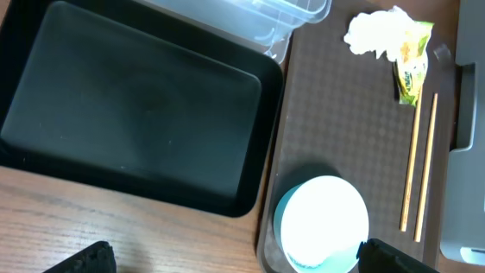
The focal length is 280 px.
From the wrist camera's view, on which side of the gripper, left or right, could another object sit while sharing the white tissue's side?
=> right
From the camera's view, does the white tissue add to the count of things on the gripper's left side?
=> no
